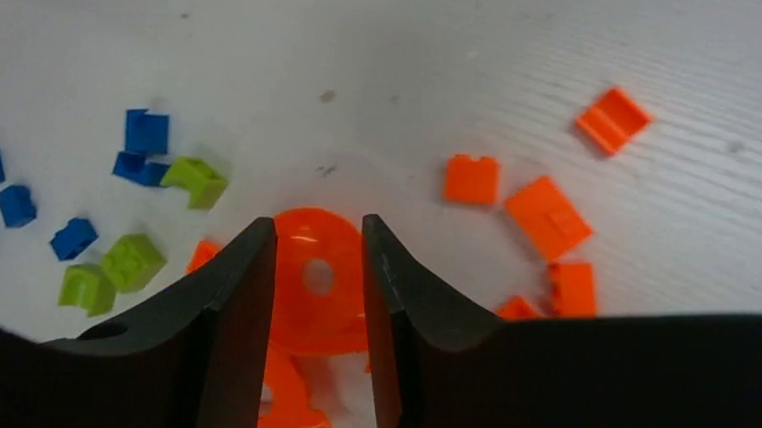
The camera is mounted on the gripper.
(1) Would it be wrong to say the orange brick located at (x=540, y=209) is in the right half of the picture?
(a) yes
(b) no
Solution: b
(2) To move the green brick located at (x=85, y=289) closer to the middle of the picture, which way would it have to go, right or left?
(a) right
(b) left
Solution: a
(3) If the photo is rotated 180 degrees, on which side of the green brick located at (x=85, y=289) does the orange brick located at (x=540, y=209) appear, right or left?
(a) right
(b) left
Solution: b
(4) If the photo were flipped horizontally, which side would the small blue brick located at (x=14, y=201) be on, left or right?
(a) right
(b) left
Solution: a
